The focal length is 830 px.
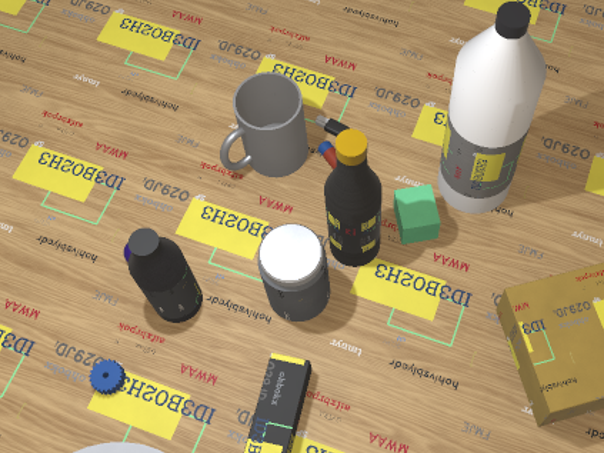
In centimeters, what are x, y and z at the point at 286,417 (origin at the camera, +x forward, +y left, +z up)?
(86.2, 1.6, -19.8)

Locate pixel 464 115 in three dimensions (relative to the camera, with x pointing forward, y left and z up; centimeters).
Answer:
(81.9, -16.3, 11.1)

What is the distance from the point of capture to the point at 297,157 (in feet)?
3.298

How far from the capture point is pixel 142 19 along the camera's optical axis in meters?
1.145

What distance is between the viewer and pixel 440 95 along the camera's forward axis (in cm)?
106.1

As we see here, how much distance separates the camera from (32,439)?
91.1 cm

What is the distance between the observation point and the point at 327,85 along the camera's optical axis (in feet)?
3.540

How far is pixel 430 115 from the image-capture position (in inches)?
41.29

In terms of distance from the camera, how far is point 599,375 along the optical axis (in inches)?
32.37

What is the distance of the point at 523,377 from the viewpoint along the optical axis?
88.3cm

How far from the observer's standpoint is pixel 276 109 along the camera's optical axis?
1.025 meters
